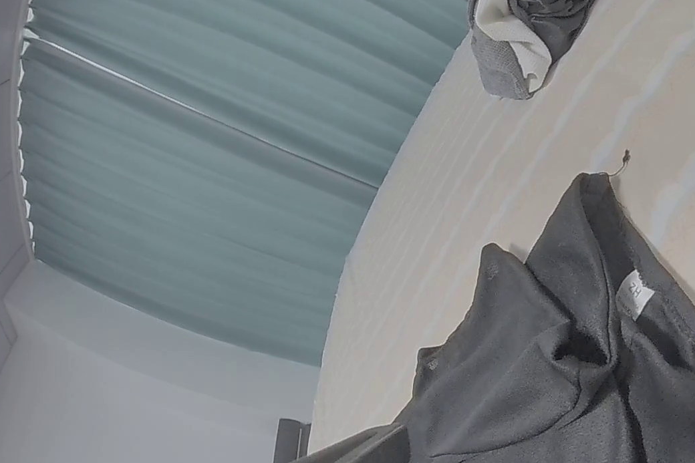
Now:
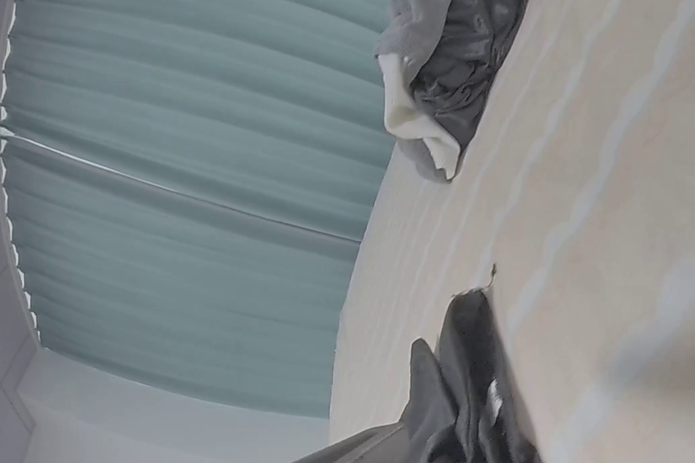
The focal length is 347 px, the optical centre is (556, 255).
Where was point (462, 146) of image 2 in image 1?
[554, 57]
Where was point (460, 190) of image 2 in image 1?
[553, 96]
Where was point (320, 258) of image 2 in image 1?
[331, 197]
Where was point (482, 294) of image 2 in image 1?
[607, 181]
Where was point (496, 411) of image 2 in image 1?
[641, 305]
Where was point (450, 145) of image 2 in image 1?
[541, 54]
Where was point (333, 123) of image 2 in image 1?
[366, 61]
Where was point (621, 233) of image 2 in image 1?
out of view
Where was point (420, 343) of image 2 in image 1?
[492, 247]
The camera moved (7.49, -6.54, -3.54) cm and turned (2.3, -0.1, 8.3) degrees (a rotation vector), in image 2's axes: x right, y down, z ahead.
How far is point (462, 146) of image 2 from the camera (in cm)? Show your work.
Match in image 1: (554, 57)
Lens distortion: too large to triangulate
Depth by eye ≈ 37.1 cm
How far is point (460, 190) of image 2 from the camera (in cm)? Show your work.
Match in image 1: (553, 96)
Lens distortion: too large to triangulate
Depth by eye ≈ 34.5 cm
